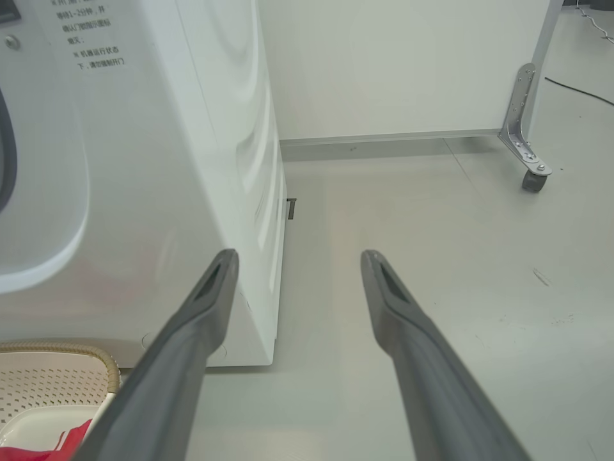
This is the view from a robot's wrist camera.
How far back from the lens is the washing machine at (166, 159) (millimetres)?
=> 206 millimetres
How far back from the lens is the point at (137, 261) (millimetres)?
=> 272 millimetres
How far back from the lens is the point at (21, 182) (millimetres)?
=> 234 millimetres
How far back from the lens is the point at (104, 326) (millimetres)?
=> 344 millimetres
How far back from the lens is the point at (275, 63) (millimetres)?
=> 679 millimetres
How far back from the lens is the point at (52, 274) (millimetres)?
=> 282 millimetres
